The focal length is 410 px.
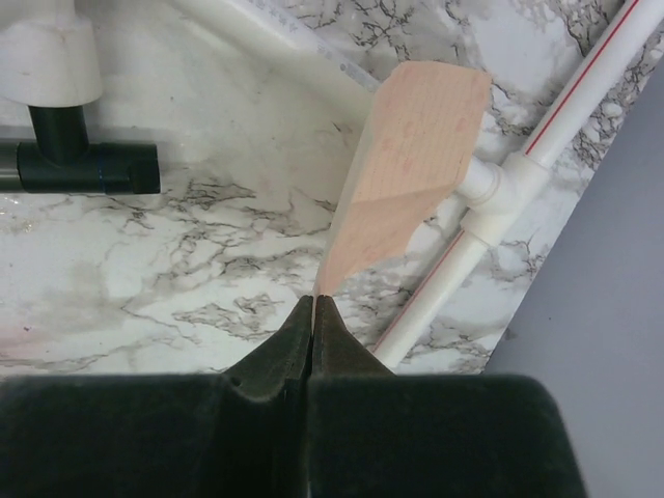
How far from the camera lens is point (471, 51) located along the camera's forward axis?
0.253 meters

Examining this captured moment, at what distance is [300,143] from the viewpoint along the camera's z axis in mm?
243

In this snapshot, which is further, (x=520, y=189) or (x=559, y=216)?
(x=559, y=216)

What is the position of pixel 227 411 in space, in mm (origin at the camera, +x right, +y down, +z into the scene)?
(-11, 16, 40)

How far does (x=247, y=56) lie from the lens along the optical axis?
0.208 metres

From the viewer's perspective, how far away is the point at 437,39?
24.1cm

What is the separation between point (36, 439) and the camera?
3.0cm

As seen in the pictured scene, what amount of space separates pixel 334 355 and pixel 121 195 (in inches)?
7.22

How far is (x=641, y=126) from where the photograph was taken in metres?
0.361

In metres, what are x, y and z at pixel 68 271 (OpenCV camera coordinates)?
(-0.153, 0.011, 0.231)

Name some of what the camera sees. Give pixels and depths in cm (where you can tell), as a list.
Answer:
- white pipe (581, 114): 28.1 cm
- letter (415, 136)

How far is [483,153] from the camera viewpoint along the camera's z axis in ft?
0.978

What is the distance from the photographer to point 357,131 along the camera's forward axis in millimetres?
253

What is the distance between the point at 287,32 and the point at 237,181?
0.089 m

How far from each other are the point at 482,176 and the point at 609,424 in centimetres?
29.1

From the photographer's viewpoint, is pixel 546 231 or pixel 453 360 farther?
pixel 453 360

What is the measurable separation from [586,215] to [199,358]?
1.260 ft

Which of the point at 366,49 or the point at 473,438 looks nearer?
the point at 473,438
